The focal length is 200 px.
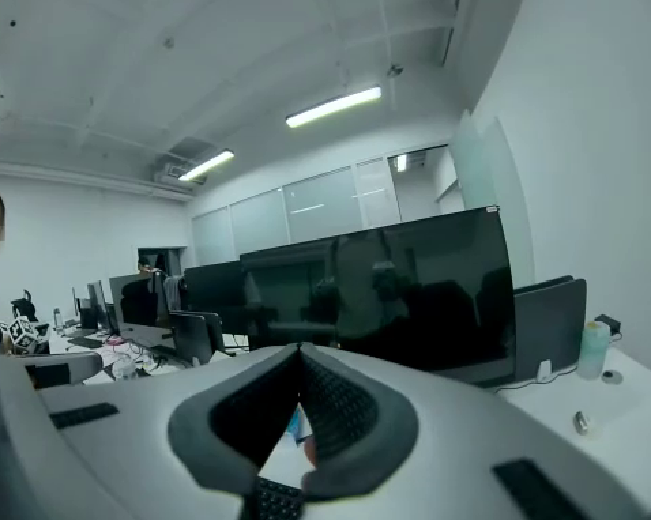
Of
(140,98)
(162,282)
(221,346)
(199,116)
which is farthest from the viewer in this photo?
(199,116)

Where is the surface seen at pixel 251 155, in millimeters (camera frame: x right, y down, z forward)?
(-1276, -1822, 3181)

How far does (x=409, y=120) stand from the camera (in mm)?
2408

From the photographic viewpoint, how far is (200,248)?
12.446ft

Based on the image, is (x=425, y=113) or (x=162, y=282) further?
(x=425, y=113)

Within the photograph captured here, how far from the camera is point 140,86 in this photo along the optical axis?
4.504 feet

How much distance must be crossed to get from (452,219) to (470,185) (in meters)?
2.388

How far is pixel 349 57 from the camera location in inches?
75.52

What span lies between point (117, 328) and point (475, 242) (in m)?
1.947

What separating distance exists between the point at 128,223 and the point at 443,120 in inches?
208.95

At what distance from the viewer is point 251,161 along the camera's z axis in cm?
319.3

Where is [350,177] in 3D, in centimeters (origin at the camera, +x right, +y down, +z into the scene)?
(37.0, -115.1, 276.2)

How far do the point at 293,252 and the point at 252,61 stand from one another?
9.197ft

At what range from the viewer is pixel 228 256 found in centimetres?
356.7

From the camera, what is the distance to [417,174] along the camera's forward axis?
8.946 feet

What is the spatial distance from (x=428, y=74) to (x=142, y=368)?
4238 millimetres

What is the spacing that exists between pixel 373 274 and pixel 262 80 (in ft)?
9.156

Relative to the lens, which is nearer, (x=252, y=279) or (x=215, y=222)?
(x=252, y=279)

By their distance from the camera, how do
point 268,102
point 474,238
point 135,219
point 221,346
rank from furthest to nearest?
1. point 135,219
2. point 268,102
3. point 221,346
4. point 474,238

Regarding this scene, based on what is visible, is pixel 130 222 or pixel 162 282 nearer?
pixel 162 282

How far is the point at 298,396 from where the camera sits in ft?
0.341

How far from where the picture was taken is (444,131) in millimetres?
2293

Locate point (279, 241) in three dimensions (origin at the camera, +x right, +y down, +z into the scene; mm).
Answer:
(-721, -288, 3197)
